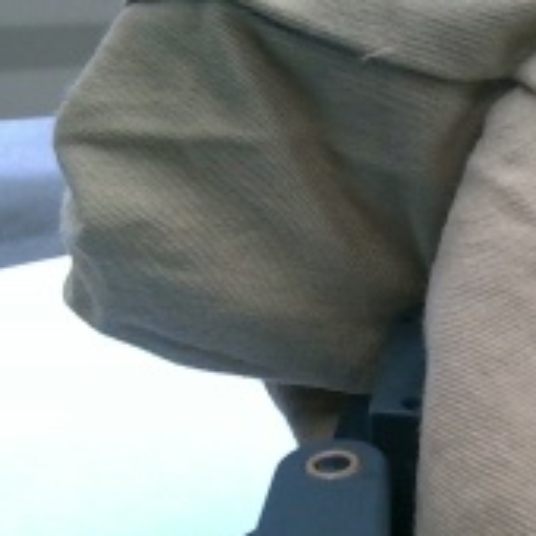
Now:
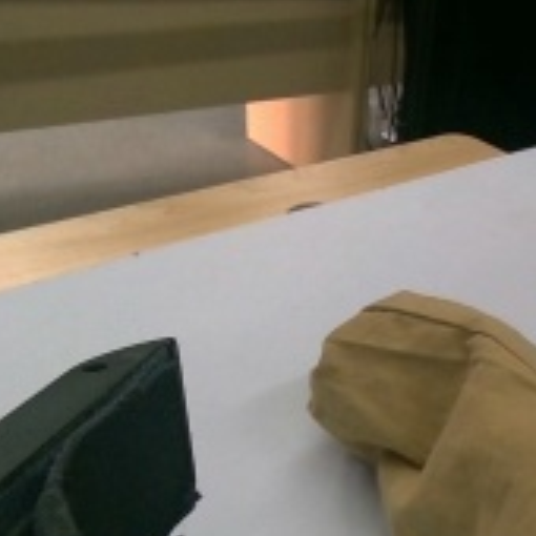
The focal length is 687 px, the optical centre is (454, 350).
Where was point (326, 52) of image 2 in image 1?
hidden
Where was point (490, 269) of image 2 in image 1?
out of view
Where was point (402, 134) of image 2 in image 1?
hidden
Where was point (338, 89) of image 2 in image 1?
hidden
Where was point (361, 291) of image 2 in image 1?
hidden
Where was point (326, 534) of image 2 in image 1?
out of view
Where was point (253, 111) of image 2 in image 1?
hidden
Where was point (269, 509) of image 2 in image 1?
out of view
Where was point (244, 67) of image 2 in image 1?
hidden
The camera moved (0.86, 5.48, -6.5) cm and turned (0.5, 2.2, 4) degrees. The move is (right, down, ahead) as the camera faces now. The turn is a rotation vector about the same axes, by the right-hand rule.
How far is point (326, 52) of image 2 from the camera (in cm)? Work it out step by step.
Match in image 1: hidden, so can't triangulate
Depth ≈ 181.4 cm
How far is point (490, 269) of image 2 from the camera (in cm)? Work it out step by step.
Match in image 1: out of view, so can't triangulate
Depth ≈ 46.7 cm
